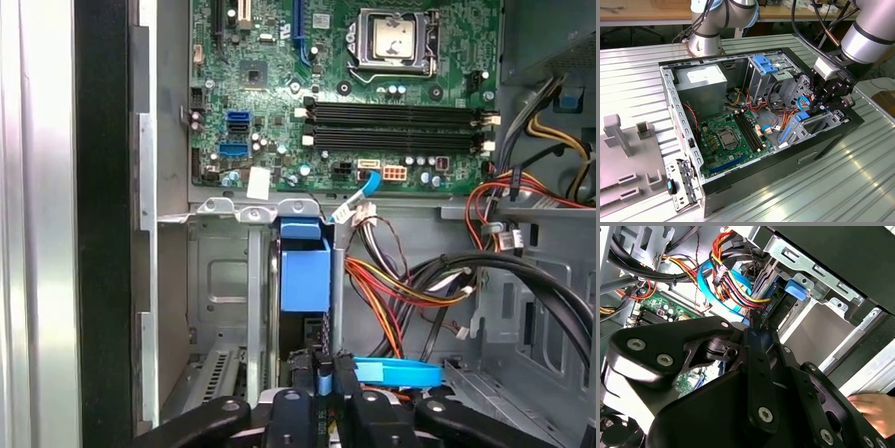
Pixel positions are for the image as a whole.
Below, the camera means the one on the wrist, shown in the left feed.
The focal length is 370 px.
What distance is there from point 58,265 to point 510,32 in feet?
1.393

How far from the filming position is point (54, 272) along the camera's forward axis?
0.308 metres

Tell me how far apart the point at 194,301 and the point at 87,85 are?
212 mm

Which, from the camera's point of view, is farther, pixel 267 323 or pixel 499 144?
pixel 499 144

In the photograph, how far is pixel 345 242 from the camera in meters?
0.309

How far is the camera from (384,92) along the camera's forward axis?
0.976ft

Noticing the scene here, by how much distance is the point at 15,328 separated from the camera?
12.12 inches

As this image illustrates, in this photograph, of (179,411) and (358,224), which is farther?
(358,224)

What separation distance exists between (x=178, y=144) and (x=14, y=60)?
164 mm

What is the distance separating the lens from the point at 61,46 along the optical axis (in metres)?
0.297

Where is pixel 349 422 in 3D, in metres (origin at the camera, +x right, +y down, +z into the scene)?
(0.016, 0.058, 0.110)

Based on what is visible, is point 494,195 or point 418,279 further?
point 494,195

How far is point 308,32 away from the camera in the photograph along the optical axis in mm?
291

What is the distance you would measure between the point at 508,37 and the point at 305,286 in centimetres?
29.3

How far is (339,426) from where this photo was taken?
0.408ft

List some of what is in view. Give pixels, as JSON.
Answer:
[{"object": "flat blue cable", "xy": [397, 371]}]

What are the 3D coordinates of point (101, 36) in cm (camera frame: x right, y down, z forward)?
(-7.1, -7.0, 13.2)

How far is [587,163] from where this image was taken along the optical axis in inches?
10.29
